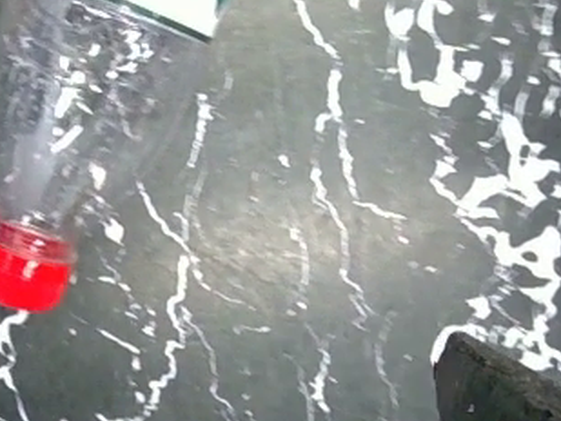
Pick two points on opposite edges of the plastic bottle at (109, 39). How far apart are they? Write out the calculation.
Physical size ≈ 5.9 cm
Endpoints: (6, 1), (198, 73)
Size in pixels = √((198 − 6)² + (73 − 1)²) = 205 px
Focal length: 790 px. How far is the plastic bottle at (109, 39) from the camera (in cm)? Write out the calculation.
Distance = focal length × physical size / size in pixels = 790 × 5.9 / 205 = 22.7 cm
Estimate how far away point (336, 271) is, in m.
0.312
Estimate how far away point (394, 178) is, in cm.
30.5
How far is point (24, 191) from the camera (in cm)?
23.5
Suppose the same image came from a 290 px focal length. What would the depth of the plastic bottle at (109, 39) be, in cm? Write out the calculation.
Distance = focal length × physical size / size in pixels = 290 × 5.9 / 205 = 8.3 cm
